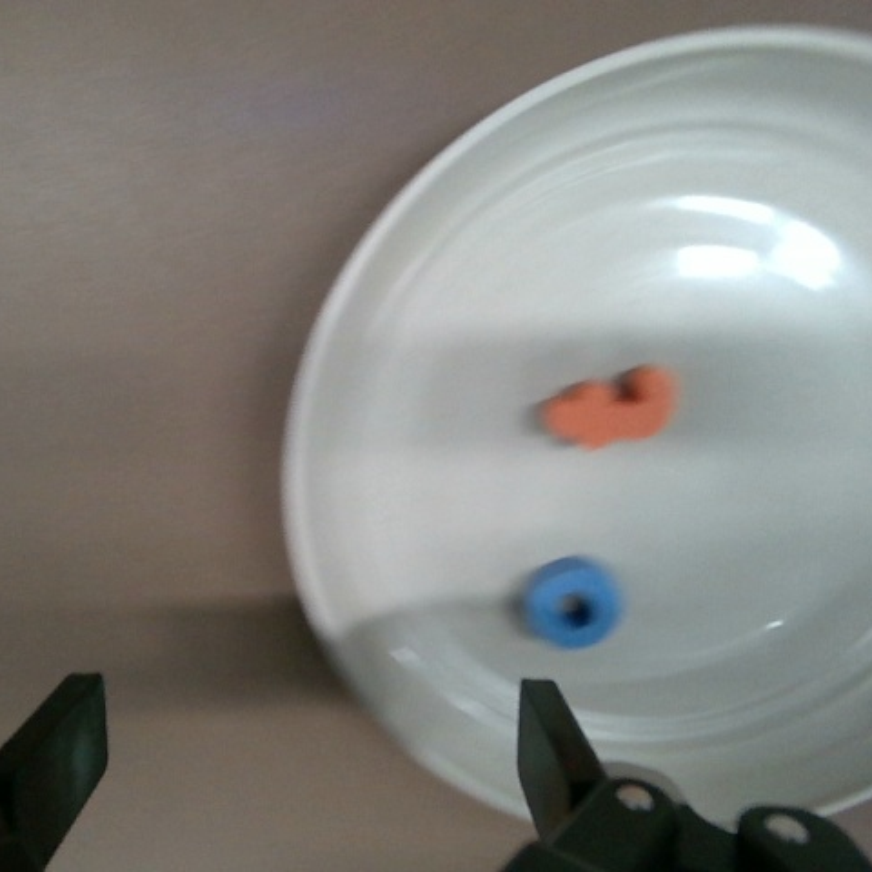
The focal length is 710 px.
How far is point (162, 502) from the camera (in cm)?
19.9
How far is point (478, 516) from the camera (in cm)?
18.9
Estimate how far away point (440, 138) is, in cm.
17.3
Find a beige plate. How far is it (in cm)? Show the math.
Position in the image: (415, 327)
Edges: (611, 57), (611, 762)
Apparent size = 762 − 57 = 705 px
Real size ≈ 18.0 cm
Depth = focal length × real size ÷ apparent size = 710 × 18.0 ÷ 705 = 18.1 cm
